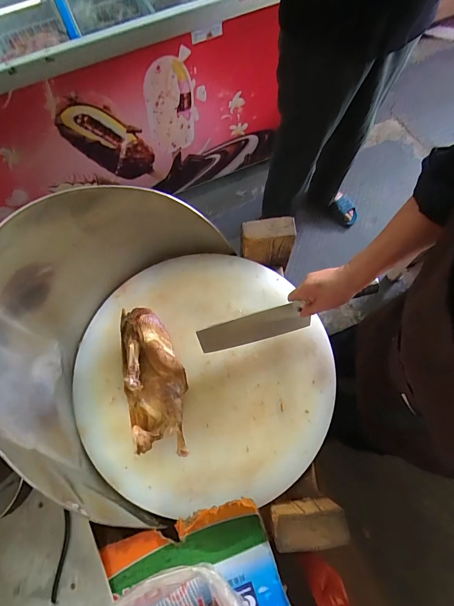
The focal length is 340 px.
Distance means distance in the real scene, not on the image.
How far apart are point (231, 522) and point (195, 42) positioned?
4.354ft

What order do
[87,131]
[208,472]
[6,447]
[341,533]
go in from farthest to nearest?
[87,131], [208,472], [341,533], [6,447]

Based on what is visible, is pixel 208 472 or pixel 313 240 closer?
pixel 208 472

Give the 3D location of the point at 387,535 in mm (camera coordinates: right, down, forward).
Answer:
(603, 873, 1273)

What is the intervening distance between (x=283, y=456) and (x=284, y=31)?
3.253 feet

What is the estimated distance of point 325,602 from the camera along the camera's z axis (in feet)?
3.183

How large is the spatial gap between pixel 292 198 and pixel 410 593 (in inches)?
60.95

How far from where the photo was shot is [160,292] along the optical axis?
2.251 feet

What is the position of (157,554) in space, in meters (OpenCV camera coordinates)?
(-0.103, 0.372, 0.501)

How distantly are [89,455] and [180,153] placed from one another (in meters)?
1.270

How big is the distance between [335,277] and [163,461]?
41.6 centimetres

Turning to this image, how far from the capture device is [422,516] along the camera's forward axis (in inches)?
49.65

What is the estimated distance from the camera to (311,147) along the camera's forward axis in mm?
1133

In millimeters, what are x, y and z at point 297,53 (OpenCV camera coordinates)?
(188, -666, 904)

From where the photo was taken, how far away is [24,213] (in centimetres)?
44.1

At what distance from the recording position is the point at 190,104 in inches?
51.10

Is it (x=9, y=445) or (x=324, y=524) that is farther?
(x=324, y=524)

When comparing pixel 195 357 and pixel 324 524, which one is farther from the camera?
pixel 195 357

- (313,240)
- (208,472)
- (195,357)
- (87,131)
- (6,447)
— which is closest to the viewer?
(6,447)

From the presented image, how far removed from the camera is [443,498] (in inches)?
48.89

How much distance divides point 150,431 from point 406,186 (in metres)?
1.787

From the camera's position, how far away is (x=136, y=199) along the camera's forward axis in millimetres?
562

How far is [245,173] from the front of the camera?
5.946 feet
